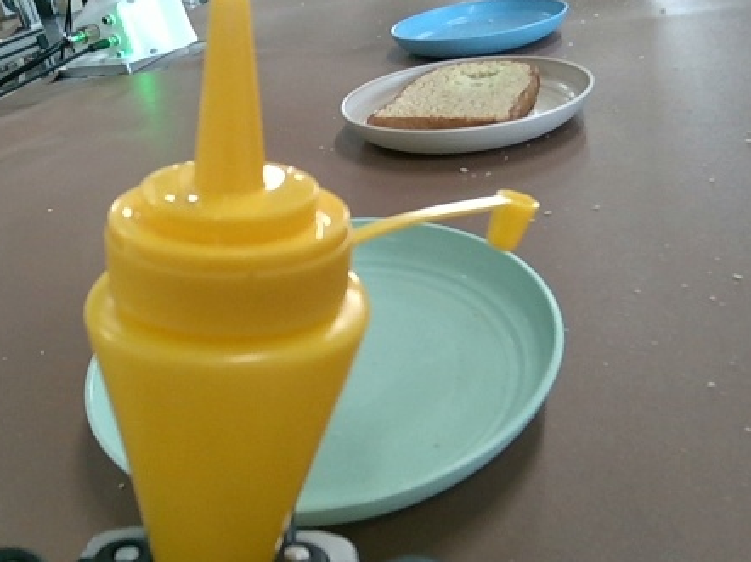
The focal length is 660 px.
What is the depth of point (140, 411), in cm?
9.0
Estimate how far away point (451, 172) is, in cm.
46.3
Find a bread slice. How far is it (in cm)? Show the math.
Position in the image: (474, 92)
Edges: (391, 100), (538, 88)
Span in pixels = √((538 − 391)² + (100 − 88)²) = 147 px
True span ≈ 11.9 cm
Distance = focal length × true span ÷ span in pixels = 660 × 11.9 ÷ 147 = 53.4 cm
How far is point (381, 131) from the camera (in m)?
0.490
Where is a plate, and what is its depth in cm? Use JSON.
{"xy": [456, 367], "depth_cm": 27.1}
